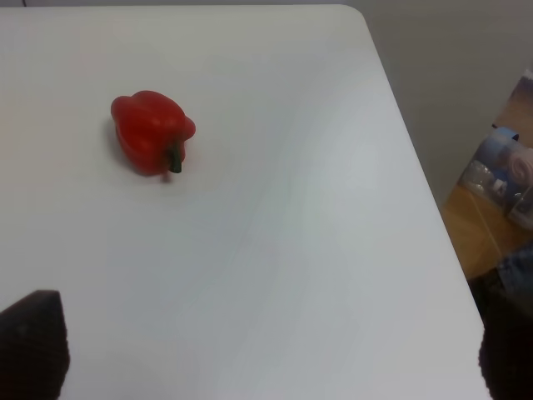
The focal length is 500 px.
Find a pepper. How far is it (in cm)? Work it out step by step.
Pixel: (151, 130)
Edge pixels: (135, 168), (161, 94)
Span in the image = sqrt((161 - 135)^2 + (168 - 94)^2) = 78 px
Real span ≈ 6.5 cm
Depth = focal length * real span / span in the image = 500 * 6.5 / 78 = 41.7 cm
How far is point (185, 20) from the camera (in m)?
0.572
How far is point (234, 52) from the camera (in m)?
0.538
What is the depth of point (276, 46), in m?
0.548
